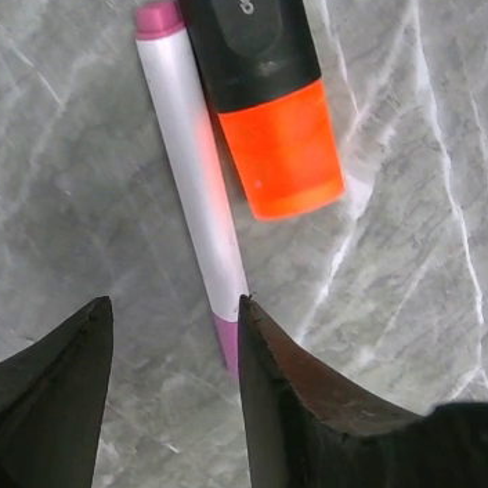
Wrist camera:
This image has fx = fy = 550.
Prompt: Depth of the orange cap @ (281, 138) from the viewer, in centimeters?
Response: From the viewpoint of this photo, the orange cap @ (281, 138) is 13.5 cm away.

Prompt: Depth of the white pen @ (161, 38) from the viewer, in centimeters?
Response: From the viewpoint of this photo, the white pen @ (161, 38) is 12.7 cm away.

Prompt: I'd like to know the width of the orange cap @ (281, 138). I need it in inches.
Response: The real-world width of the orange cap @ (281, 138) is close to 1.0 in.

